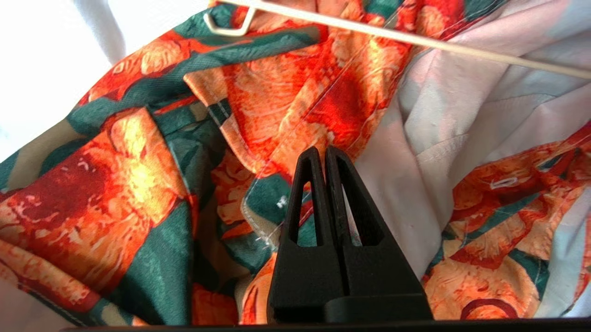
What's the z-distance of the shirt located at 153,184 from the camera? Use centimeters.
Approximately 13.6 cm.
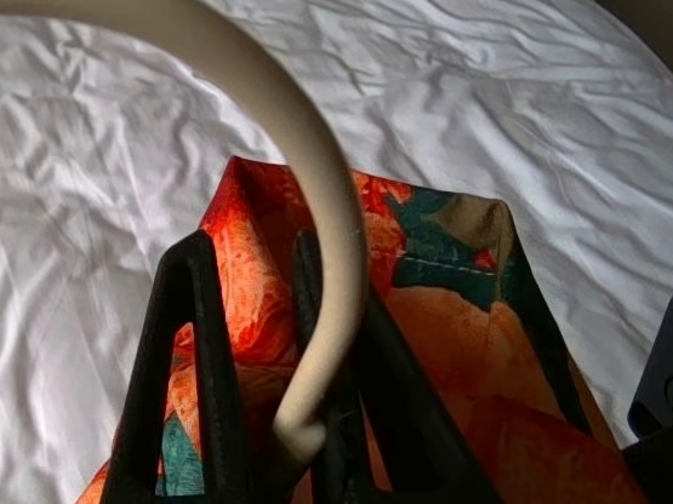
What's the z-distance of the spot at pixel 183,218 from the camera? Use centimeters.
Approximately 60.5 cm.
